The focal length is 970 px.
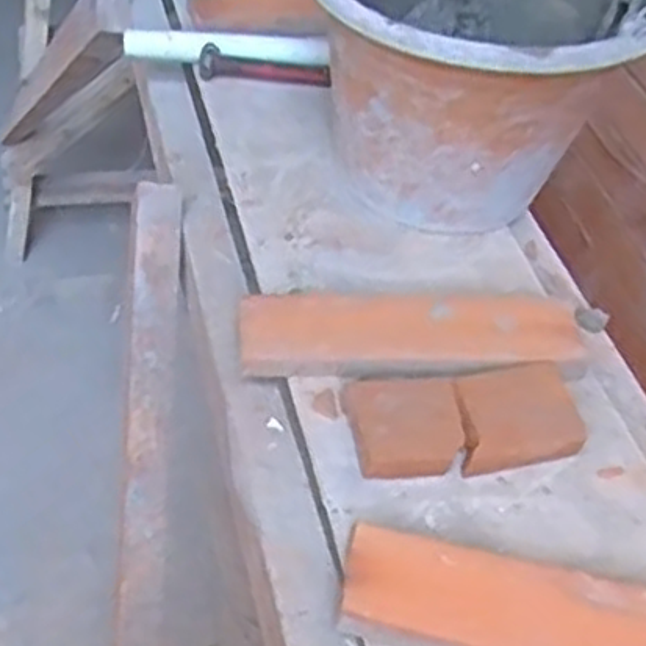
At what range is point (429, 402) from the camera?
58.2 centimetres

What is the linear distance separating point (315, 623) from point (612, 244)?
742 millimetres

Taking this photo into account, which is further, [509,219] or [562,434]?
[509,219]

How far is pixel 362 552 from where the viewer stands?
507mm

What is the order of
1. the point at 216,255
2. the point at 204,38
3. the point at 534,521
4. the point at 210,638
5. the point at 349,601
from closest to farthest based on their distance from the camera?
the point at 349,601
the point at 534,521
the point at 216,255
the point at 204,38
the point at 210,638

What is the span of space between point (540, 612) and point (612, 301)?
0.68 m

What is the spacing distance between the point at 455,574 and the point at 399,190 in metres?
0.31

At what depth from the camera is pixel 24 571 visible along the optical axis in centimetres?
150.5

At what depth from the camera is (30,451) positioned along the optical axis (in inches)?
80.69

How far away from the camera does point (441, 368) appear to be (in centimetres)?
61.4

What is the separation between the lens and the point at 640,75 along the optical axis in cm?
103.0

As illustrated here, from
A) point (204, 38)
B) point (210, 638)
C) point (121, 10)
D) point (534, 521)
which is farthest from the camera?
point (210, 638)

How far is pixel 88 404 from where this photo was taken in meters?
2.09

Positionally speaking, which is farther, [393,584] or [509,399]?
[509,399]

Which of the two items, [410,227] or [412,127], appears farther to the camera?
[410,227]

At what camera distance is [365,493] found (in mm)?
553

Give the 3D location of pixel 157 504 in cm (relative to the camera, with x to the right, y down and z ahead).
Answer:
(-12.5, 13.7, 72.0)

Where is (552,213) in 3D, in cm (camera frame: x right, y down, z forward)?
(27.5, -13.1, 119.4)

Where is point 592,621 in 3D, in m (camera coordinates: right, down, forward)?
(0.138, 0.154, 0.502)

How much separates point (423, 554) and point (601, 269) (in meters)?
0.70

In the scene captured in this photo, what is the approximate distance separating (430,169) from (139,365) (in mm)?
257

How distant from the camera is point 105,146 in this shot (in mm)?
2015

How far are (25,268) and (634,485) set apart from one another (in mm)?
1676
